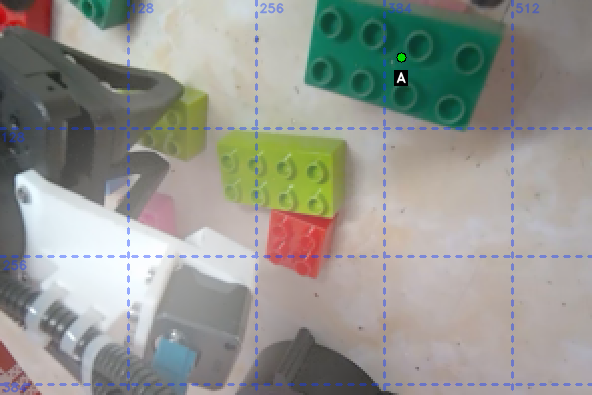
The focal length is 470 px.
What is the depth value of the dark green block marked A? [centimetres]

16.6 cm

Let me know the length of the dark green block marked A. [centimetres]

6.2 cm

